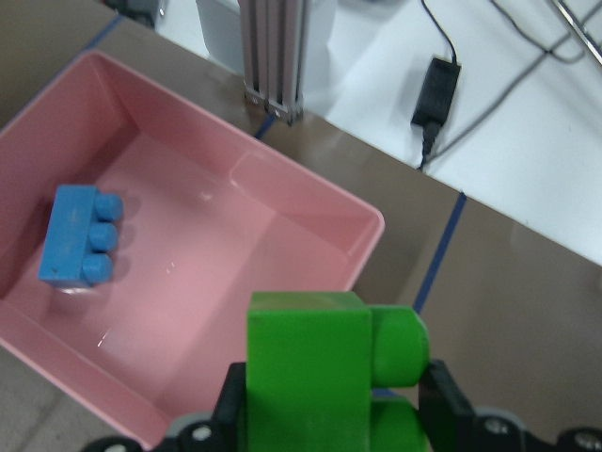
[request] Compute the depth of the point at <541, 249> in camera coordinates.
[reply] approximately 18.8 inches
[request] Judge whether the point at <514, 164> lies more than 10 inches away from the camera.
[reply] yes
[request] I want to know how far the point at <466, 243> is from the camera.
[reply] approximately 18.7 inches
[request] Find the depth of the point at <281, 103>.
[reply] approximately 19.3 inches
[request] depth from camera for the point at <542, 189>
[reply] approximately 23.0 inches
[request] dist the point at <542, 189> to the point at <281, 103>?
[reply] approximately 14.5 inches
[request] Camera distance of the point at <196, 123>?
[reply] approximately 16.1 inches
